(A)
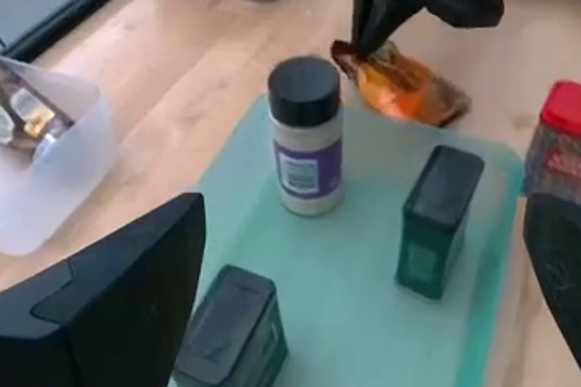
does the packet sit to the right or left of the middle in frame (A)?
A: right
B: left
A
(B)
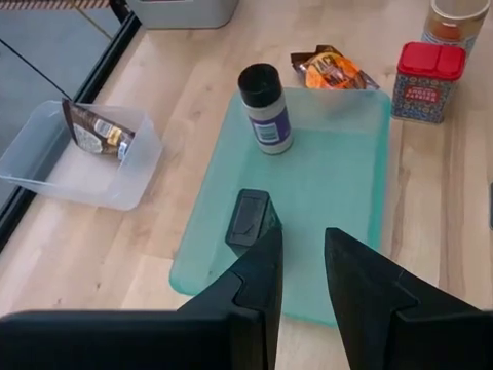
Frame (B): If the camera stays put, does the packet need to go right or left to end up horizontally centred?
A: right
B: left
A
